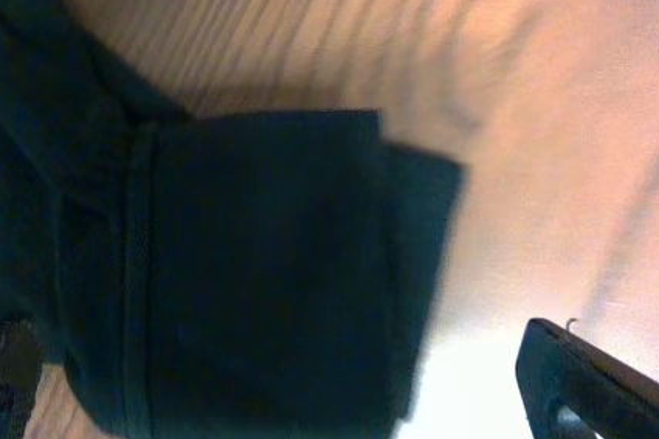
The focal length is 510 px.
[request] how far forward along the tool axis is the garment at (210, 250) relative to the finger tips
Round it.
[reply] ~0.05m.
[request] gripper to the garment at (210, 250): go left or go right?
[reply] Left.
